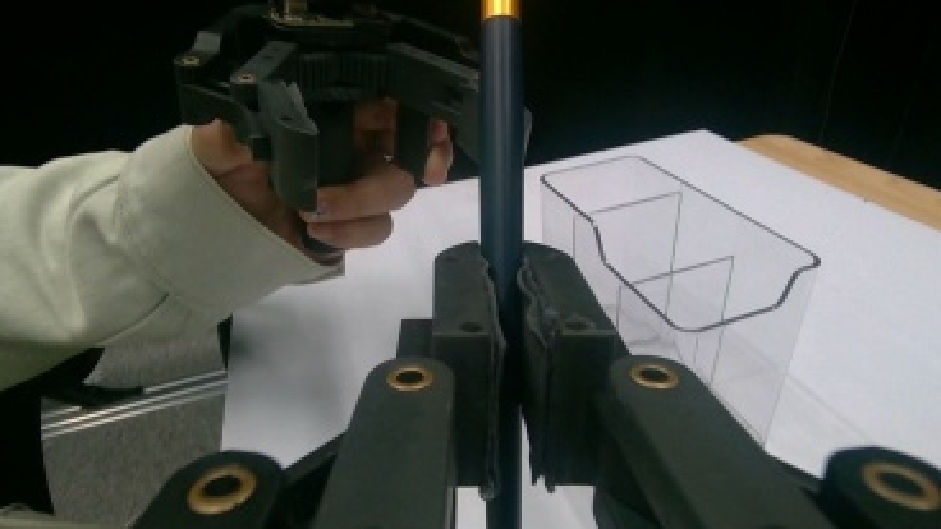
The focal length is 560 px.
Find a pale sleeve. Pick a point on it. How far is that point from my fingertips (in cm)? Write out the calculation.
Where the fingertips would meet: pixel (495, 288), depth ≈ 11.2 cm
Pale sleeve: pixel (95, 249), depth ≈ 27.8 cm
Ahead = object depth - fingertip depth = 27.8 - 11.2 = 16.6 cm
Right of the fingertips ≈ -18.8 cm
Down from the fingertips ≈ -1.0 cm
Total distance = sqrt(ahead^2 + right^2 + down^2) = sqrt(16.6^2 + (-18.8)^2 + (-1.0)^2) = 25.1 cm
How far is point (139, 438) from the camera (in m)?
1.24
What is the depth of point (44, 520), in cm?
30.2
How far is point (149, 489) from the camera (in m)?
1.12
